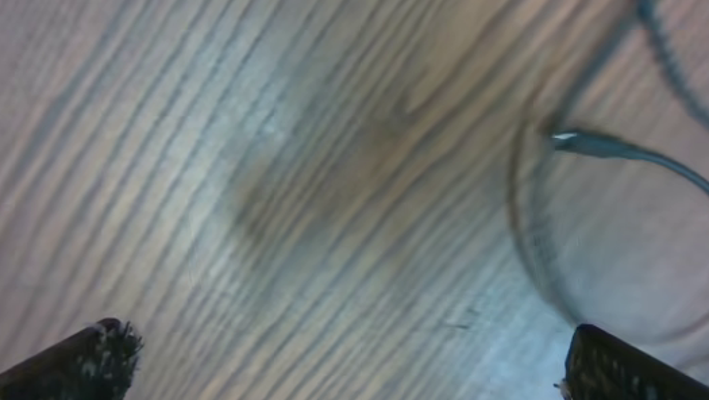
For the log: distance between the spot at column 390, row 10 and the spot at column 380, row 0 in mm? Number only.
6

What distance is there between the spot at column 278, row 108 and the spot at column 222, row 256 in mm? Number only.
69

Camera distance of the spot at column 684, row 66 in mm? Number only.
178

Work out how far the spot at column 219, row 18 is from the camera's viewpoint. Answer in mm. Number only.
172

